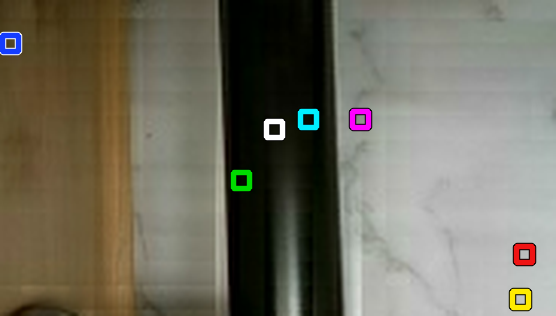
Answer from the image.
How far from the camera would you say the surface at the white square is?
approx. 16.9 centimetres

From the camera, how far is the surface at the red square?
approx. 25.4 centimetres

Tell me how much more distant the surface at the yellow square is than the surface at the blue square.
approx. 8.6 centimetres

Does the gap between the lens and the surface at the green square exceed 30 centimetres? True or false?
false

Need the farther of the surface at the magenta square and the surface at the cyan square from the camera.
the surface at the magenta square

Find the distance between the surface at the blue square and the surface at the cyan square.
approx. 5.6 centimetres

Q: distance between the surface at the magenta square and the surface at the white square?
approx. 9.3 centimetres

